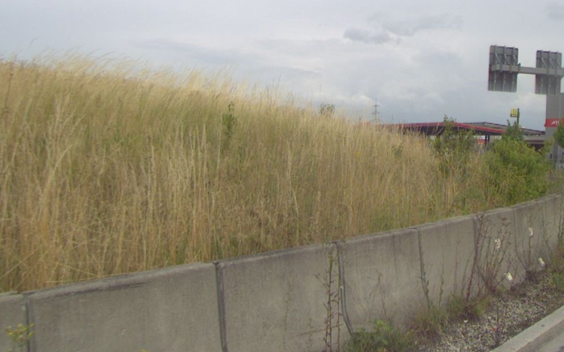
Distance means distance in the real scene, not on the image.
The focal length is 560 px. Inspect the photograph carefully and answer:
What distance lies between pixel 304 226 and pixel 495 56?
117 ft

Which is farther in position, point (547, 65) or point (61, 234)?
point (547, 65)

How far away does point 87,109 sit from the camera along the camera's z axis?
27.1 feet

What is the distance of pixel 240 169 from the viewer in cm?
676

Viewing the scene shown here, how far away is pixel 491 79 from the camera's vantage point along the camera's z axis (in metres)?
36.9

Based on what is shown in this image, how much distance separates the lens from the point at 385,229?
21.9ft

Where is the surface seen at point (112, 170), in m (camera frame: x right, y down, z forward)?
(-1.69, -0.06, 5.86)

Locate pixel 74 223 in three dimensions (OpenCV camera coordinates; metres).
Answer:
(-1.54, 0.34, 4.41)

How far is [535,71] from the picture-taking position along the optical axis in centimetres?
3747

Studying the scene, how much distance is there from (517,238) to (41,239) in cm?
471

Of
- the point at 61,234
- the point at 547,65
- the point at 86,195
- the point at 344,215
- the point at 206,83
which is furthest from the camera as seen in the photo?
the point at 547,65

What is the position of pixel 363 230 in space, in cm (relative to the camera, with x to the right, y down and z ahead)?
(95, 61, 643)

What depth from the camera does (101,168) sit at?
5.45m

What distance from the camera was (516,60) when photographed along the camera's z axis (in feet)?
122

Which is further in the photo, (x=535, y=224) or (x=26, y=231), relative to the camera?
(x=535, y=224)

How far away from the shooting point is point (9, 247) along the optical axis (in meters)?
4.02

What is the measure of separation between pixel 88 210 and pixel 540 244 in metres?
4.90

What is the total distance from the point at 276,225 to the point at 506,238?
258 centimetres

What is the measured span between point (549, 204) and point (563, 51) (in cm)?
3708

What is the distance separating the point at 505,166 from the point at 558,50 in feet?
115

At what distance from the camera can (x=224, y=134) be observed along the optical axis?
8.24 m

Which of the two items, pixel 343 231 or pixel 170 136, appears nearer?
pixel 343 231

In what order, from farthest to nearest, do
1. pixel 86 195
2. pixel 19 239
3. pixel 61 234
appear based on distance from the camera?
pixel 86 195 > pixel 61 234 > pixel 19 239
